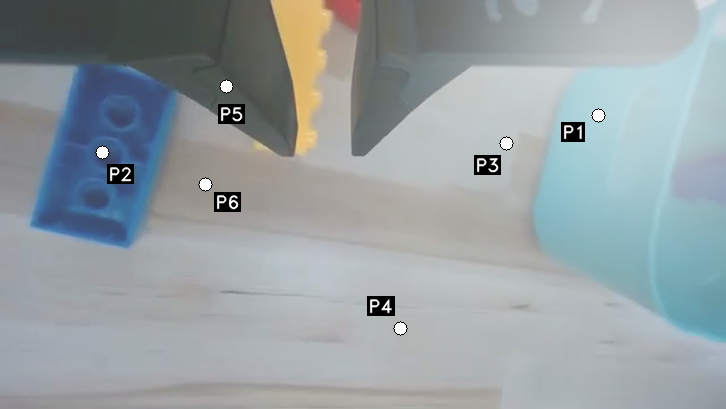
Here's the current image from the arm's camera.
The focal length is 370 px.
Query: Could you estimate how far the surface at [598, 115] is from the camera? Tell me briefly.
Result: 18.4 cm or so.
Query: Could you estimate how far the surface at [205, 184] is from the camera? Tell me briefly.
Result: Estimated at 17.0 cm.
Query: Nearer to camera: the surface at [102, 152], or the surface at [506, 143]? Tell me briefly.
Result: The surface at [102, 152] is the nearer one.
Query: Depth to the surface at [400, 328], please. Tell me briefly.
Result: Roughly 20.6 cm from the viewpoint.
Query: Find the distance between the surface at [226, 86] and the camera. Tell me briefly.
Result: Close to 6.6 cm.
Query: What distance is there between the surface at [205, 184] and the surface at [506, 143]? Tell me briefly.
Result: Straight line: 16.6 cm.
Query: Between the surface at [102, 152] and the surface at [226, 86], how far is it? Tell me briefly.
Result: Looks like 10.7 cm.
